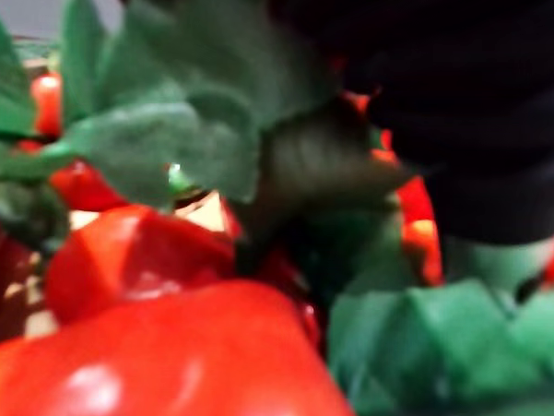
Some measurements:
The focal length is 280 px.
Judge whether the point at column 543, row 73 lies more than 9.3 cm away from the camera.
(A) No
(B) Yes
(A)
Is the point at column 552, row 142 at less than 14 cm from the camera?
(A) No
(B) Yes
(B)
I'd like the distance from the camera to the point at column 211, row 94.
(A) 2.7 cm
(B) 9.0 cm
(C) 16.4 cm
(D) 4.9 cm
(B)
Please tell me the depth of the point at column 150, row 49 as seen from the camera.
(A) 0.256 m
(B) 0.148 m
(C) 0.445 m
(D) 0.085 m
(D)
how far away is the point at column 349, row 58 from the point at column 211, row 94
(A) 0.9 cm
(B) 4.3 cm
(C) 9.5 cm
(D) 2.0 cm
(B)
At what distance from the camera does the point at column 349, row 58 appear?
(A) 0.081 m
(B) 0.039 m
(A)
